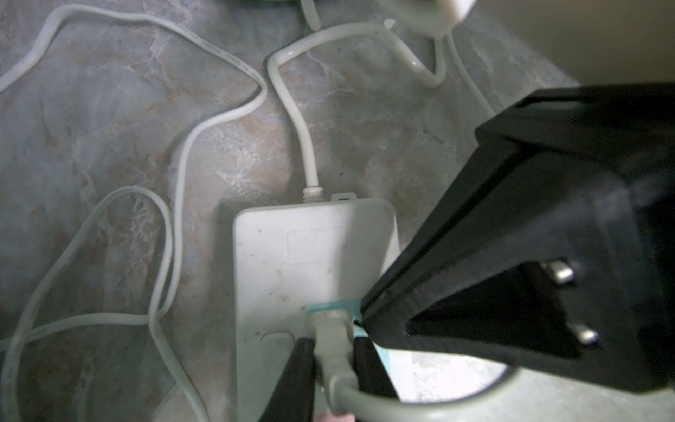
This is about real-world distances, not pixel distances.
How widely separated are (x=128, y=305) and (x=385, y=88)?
7.53 inches

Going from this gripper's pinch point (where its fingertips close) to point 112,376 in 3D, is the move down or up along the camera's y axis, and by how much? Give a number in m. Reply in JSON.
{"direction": "down", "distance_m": 0.030}

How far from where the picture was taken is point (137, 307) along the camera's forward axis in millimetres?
128

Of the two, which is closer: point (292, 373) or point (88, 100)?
point (292, 373)

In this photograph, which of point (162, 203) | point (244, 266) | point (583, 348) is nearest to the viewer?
point (583, 348)

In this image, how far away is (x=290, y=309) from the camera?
0.108m

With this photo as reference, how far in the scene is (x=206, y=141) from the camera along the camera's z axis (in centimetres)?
14.2

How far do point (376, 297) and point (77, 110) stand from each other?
0.198m

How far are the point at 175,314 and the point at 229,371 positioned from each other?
0.137 ft

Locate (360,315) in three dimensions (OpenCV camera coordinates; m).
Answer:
(0.012, 0.044, 0.110)

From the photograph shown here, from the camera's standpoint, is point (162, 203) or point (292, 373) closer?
point (292, 373)

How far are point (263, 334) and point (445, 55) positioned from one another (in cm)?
19.0

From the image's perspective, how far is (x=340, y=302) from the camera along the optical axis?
11.0 centimetres

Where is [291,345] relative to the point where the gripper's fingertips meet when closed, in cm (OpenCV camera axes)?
(-1.9, 0.5, 1.1)

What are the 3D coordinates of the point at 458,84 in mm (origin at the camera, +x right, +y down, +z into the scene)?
(82, -79, 154)

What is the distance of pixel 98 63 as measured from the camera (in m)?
0.145

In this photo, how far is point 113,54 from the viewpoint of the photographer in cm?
14.6

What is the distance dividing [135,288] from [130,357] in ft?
0.109

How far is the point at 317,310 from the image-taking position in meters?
0.108

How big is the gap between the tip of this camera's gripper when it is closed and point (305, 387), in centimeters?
2.9

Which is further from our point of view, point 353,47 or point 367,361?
point 353,47

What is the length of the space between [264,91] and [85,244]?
5.12 inches

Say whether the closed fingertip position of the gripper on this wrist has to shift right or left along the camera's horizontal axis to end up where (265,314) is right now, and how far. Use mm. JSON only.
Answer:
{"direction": "left", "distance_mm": 31}

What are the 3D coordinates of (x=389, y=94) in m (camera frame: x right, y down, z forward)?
(0.035, -0.071, 0.151)

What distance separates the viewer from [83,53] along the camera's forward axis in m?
0.145

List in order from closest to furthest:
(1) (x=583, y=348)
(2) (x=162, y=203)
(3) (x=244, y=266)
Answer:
(1) (x=583, y=348) → (3) (x=244, y=266) → (2) (x=162, y=203)

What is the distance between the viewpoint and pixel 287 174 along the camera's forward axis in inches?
5.58
